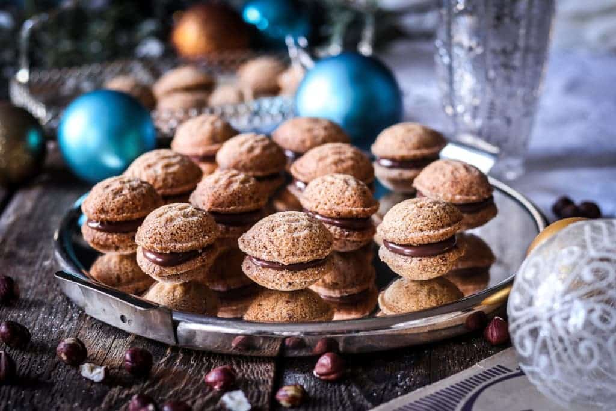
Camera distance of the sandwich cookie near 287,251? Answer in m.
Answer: 0.458m.
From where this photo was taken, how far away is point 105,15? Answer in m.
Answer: 0.861m.
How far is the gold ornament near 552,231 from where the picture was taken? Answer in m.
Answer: 0.457m.
